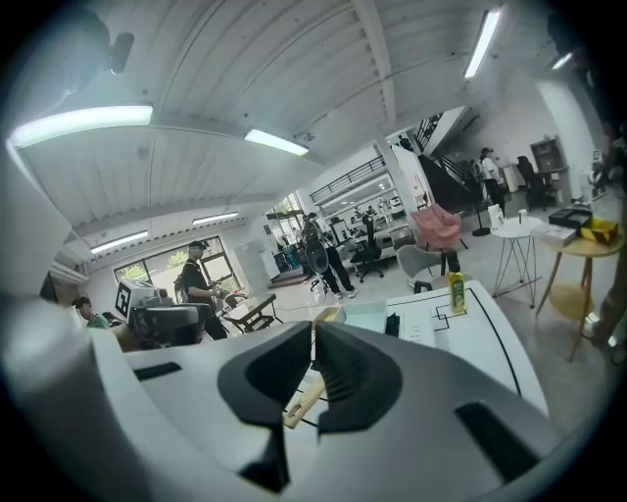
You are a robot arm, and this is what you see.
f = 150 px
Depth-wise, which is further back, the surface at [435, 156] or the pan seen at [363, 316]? surface at [435, 156]
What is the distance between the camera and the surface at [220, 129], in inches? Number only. 49.8
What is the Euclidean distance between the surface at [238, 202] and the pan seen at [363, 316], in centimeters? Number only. 385.8
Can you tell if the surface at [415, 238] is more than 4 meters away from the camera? No.
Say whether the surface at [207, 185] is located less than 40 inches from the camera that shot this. No.
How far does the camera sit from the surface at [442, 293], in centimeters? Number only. 45.4
